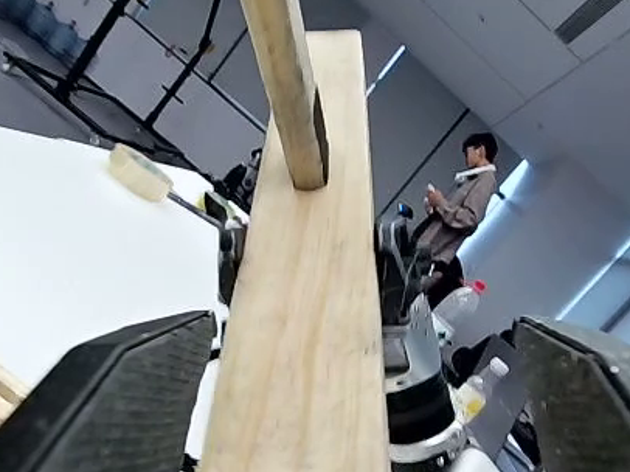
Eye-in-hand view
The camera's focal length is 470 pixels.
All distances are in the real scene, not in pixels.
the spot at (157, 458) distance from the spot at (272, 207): 7 cm
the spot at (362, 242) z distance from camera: 12 cm
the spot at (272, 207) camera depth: 13 cm
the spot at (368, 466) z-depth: 8 cm
